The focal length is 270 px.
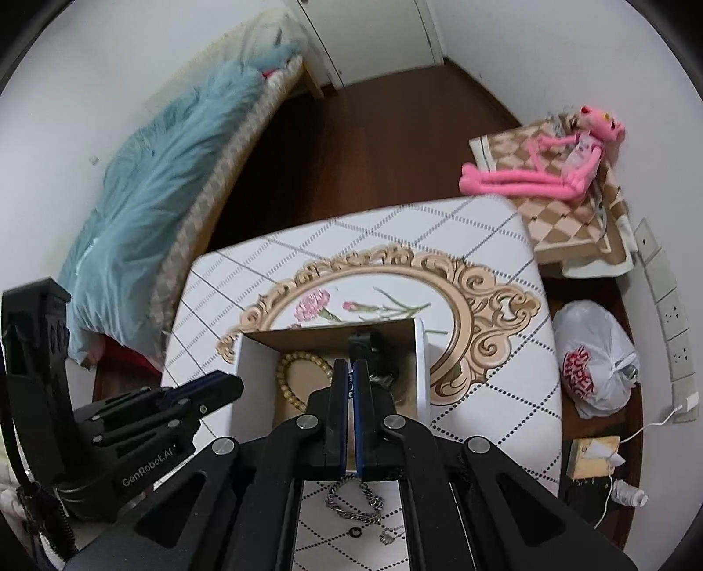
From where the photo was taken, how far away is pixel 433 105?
1.20 metres

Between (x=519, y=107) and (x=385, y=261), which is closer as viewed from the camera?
(x=385, y=261)

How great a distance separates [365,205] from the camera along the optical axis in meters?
1.02

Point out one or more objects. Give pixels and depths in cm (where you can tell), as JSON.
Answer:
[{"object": "box", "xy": [252, 364], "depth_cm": 27.0}, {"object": "pink plush toy", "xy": [527, 175], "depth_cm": 52.4}, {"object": "thick silver chain bracelet", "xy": [353, 501]}, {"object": "teal blanket", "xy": [154, 185], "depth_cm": 53.7}, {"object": "thin pendant necklace", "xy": [389, 536]}, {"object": "black ring", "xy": [355, 532]}]

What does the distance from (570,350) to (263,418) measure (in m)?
0.60

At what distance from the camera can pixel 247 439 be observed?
23.9 cm

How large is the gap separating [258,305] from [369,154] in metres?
1.08

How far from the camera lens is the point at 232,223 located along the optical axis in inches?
51.14

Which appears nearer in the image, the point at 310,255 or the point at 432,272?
the point at 432,272

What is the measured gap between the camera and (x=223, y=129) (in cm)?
71.2

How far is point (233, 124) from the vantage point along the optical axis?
76.2cm

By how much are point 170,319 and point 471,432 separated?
640 millimetres

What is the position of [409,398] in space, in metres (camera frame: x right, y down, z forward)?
(0.057, 0.095, 0.243)

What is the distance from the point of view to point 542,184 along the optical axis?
503 mm

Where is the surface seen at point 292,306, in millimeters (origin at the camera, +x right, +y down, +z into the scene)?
(-74, 10, 346)

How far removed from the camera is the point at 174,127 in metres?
1.23

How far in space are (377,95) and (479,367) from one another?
74.86 inches

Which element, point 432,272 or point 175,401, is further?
point 432,272
